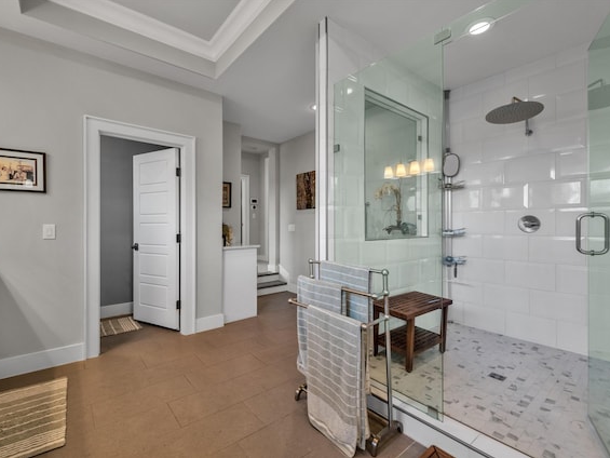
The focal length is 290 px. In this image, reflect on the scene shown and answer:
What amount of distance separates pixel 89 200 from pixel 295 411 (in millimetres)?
2402

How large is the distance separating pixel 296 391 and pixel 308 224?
2.90 metres

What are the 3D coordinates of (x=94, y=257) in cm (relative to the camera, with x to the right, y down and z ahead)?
(-189, 26, 251)

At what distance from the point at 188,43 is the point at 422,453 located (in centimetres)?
354

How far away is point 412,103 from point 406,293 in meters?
1.41

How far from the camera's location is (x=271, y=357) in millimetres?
2550

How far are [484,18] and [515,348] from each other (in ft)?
8.81

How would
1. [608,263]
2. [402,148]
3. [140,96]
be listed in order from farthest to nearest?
[140,96] > [402,148] > [608,263]

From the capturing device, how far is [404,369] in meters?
2.09

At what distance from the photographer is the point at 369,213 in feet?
7.32

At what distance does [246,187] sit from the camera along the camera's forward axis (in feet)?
20.2

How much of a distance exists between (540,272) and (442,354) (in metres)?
1.43

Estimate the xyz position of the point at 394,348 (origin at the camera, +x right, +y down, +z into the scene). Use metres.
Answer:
(0.64, 0.86, 2.11)

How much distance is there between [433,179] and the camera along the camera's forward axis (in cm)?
188

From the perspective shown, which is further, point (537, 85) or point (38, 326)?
point (537, 85)

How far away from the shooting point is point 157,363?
2401mm

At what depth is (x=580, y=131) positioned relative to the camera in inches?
103

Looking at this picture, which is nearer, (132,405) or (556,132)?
(132,405)

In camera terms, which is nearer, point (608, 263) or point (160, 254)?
point (608, 263)

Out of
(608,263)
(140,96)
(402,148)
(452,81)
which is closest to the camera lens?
(608,263)

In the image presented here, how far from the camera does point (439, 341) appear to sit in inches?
91.3

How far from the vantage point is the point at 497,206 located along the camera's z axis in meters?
3.11

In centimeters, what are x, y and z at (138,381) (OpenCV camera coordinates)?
(-125, 115, 212)
